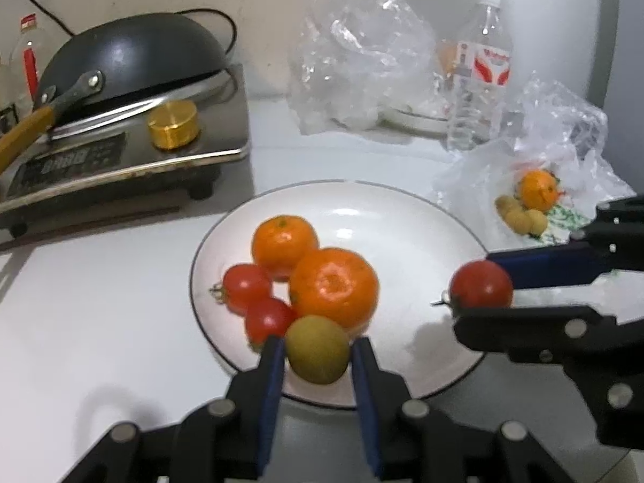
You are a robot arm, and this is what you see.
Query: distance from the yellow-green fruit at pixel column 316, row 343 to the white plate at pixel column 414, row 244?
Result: roughly 136 mm
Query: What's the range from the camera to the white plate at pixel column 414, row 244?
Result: roughly 222 mm
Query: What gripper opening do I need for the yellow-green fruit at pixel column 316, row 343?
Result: roughly 23 mm
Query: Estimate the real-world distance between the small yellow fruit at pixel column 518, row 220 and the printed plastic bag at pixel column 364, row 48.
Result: roughly 250 mm
